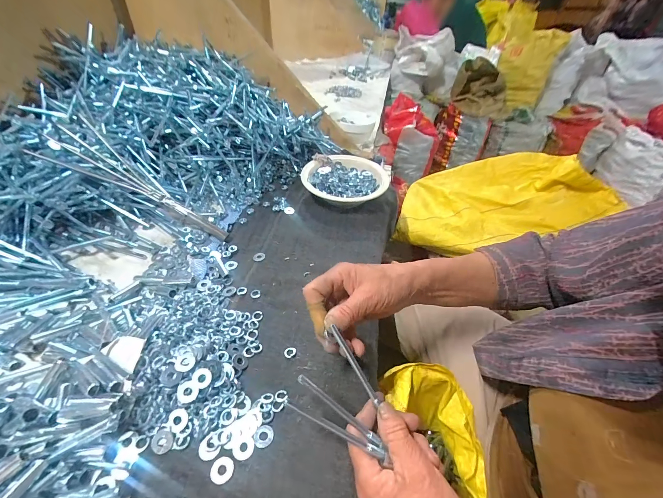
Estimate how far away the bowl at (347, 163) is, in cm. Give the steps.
Edge pixels: (300, 174), (390, 185)
Real span: about 18.9 cm
Span in pixels = sqrt((390 - 300)^2 + (185 - 174)^2) = 91 px
Focal length: about 280 px
Depth = focal length * real span / span in pixels = 280 * 18.9 / 91 = 58.2 cm
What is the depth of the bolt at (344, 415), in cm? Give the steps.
Edge pixels: (298, 375), (382, 445)
Real span: about 9.1 cm
Span in pixels = sqrt((382 - 298)^2 + (445 - 375)^2) = 109 px
Depth = focal length * real span / span in pixels = 280 * 9.1 / 109 = 23.4 cm
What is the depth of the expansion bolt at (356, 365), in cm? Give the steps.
Edge pixels: (330, 327), (380, 403)
Real span: about 8.6 cm
Span in pixels = sqrt((380 - 330)^2 + (403 - 327)^2) = 91 px
Depth = focal length * real span / span in pixels = 280 * 8.6 / 91 = 26.5 cm
